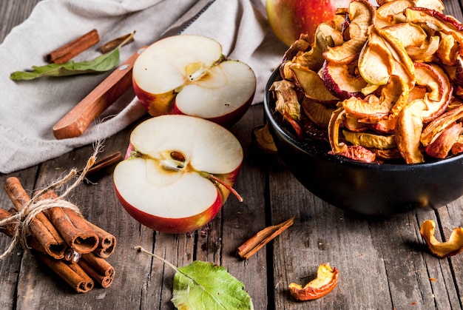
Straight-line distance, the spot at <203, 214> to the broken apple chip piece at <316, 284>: 8 centimeters.
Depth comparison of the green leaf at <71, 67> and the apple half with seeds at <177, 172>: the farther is the green leaf.
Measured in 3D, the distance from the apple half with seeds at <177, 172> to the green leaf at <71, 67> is 19 centimeters.
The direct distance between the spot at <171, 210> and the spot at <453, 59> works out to 18 centimeters.
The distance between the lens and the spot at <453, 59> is 52 centimeters.
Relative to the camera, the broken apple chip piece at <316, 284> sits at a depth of 53 centimeters.
